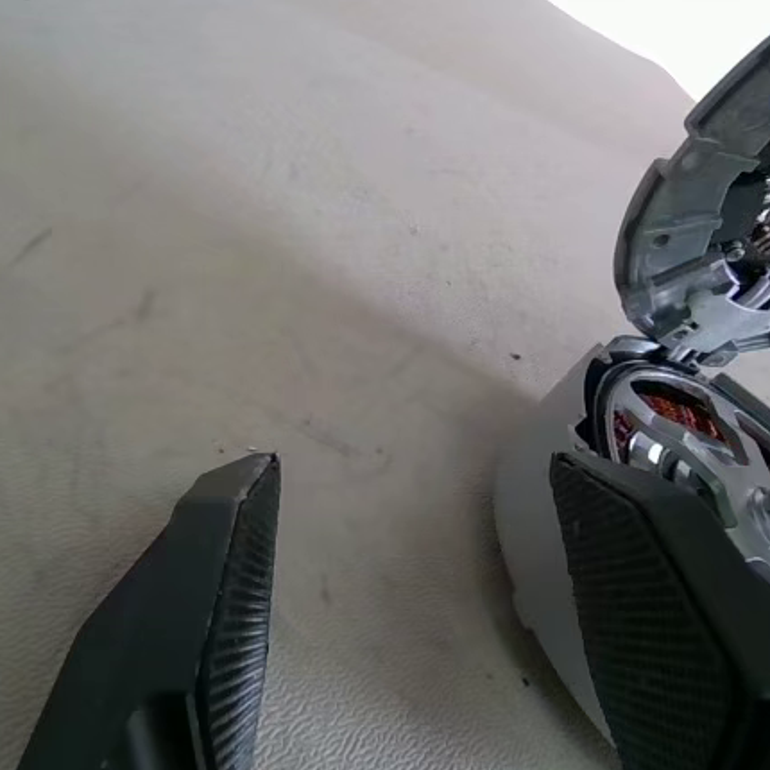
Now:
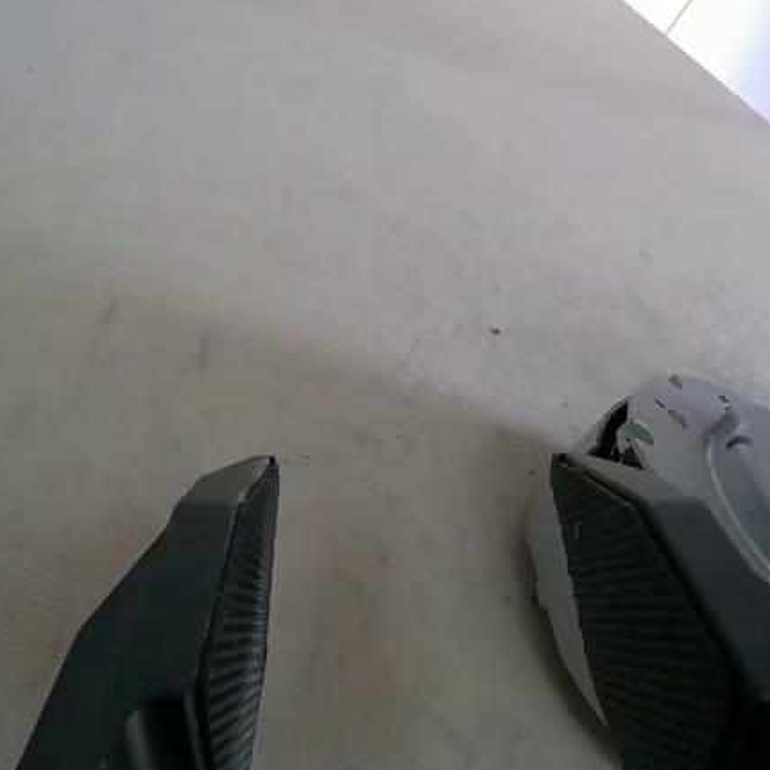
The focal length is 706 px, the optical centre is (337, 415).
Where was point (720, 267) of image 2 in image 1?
hidden
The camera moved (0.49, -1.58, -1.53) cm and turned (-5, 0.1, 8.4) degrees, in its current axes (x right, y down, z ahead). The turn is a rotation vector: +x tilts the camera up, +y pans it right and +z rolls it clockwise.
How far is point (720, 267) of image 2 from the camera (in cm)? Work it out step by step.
In image 1: hidden, so can't triangulate
Depth by eye ≈ 29.4 cm
